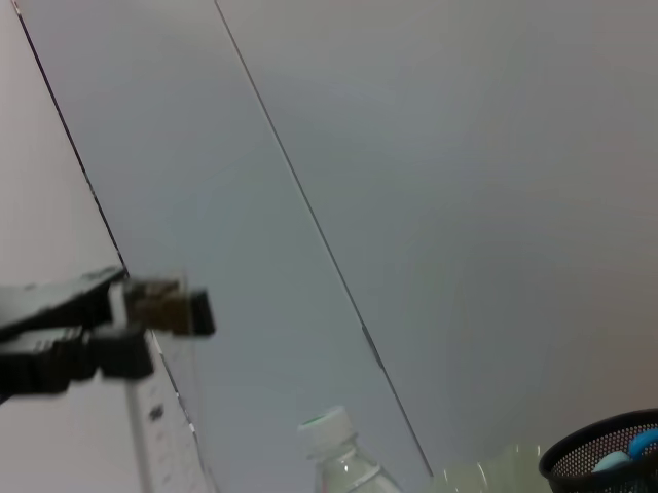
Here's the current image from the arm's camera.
1. How far from the camera would you say the bottle at [339, 456] is, in millimeters? Roughly is fine.
About 363 millimetres from the camera.
2. Find the distance between the spot at [287, 134] and the camera. Answer in millimeters. Roughly is fine.
Approximately 671 millimetres.
3. What is the depth value of the holder at [607, 456], in millimeters? Roughly is fine.
Close to 353 millimetres.
4. From the camera, how far is the spot at [287, 32], in millimeters? Roughly is fine.
Estimated at 641 millimetres.
5. Under 600 millimetres from the camera, the spot at [79, 434]? True or false?
false
6. What is the distance between the camera and the spot at [39, 205], in millimeters? Roughly is fine.
Depth: 908 millimetres.
7. Estimate how far from the lens the spot at [143, 396] is. Answer in millimeters. Roughly is fine.
That's 902 millimetres.
8. For this image, determine the depth of the spot at [140, 275]. Answer in millimeters. Roughly is fine.
It's roughly 931 millimetres from the lens.
